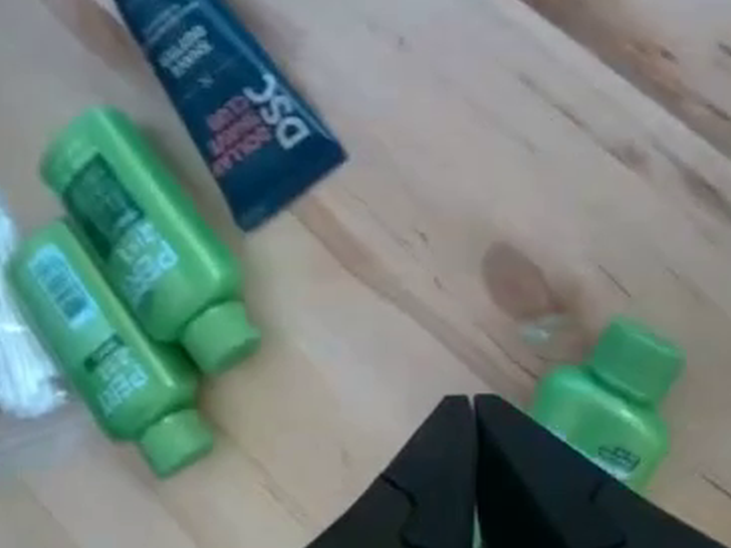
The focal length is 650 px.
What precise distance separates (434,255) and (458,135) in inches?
1.49

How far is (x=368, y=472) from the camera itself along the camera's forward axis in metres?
0.218

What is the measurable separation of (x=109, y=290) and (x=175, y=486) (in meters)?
0.079

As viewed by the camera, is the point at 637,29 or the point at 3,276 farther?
the point at 3,276

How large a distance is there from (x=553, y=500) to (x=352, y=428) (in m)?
0.158

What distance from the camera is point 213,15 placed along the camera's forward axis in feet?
0.707

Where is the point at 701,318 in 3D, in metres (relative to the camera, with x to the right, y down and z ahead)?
(0.095, 0.012, 0.177)

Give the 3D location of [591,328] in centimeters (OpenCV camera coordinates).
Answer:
(6.7, 1.6, 18.8)

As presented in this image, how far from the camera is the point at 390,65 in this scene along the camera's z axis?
21.0 centimetres

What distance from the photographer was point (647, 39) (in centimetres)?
18.0

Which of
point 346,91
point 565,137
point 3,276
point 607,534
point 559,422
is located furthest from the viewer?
point 3,276

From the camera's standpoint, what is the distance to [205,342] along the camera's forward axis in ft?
0.708

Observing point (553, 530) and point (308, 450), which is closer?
point (553, 530)

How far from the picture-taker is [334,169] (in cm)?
21.8

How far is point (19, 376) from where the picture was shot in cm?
25.2

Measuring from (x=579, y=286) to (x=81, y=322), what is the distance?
16.6cm

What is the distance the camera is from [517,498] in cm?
7.2

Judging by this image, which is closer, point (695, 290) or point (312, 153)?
point (695, 290)

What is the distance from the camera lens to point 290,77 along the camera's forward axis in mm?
224

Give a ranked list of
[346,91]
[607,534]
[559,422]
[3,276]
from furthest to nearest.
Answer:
[3,276] > [346,91] > [559,422] > [607,534]

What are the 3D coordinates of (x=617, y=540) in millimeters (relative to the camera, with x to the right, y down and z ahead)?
(23, 25, 57)
